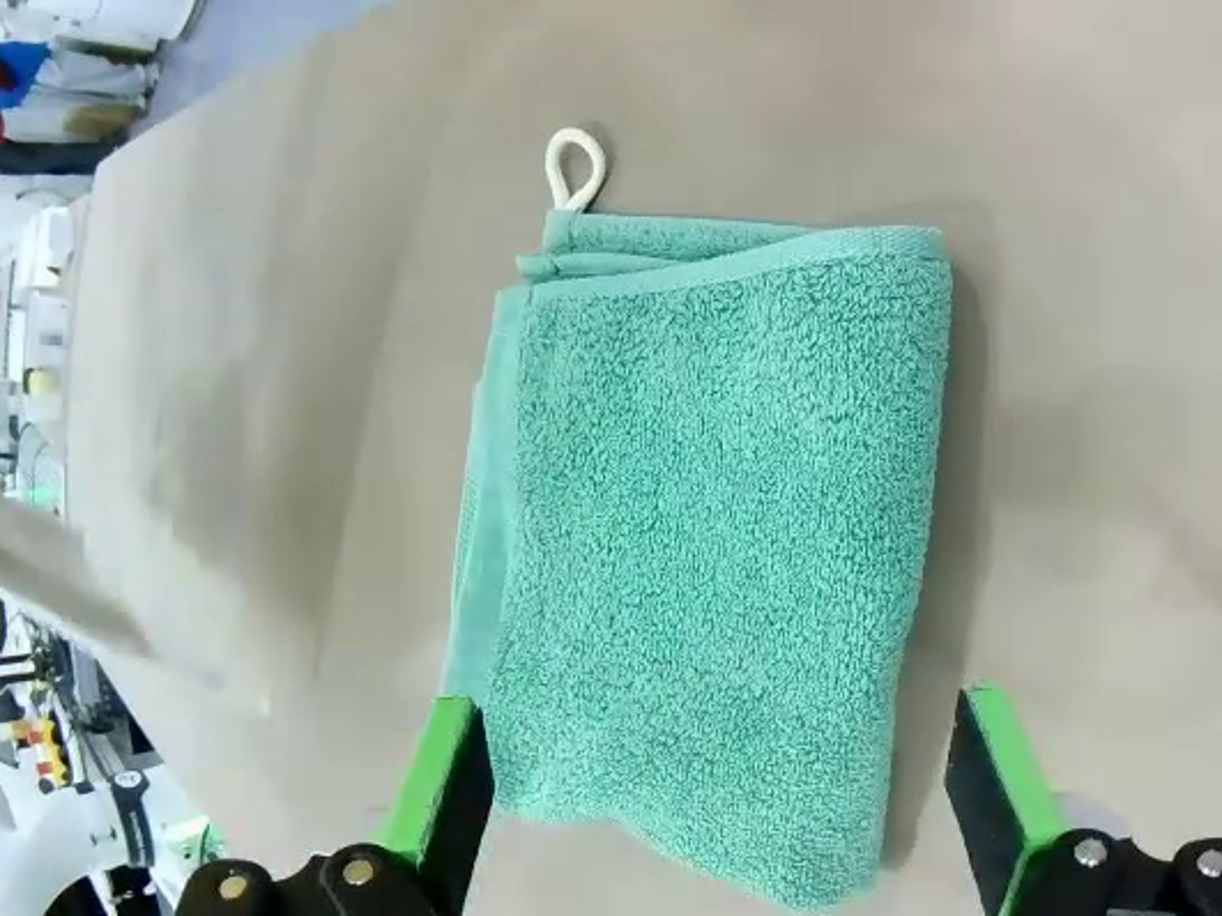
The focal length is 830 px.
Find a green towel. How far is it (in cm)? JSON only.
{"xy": [700, 491], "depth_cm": 23.6}
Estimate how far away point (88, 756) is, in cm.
168.7
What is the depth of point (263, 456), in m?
0.46
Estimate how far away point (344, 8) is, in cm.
220.6
